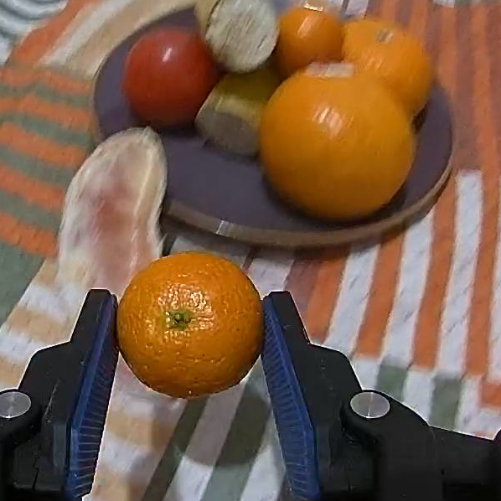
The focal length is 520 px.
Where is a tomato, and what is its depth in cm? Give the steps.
Position in the image: (168, 79)
Endpoints: (140, 121), (193, 31)
Span in pixels = sqrt((193 - 140)**2 + (121 - 31)**2) = 104 px
Real span ~ 5.2 cm
Depth = focal length * real span / span in pixels = 520 * 5.2 / 104 = 26.0 cm
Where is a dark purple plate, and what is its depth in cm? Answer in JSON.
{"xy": [220, 192], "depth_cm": 23.4}
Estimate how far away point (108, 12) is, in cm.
35.2
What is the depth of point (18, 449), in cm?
6.9
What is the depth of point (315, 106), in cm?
19.9
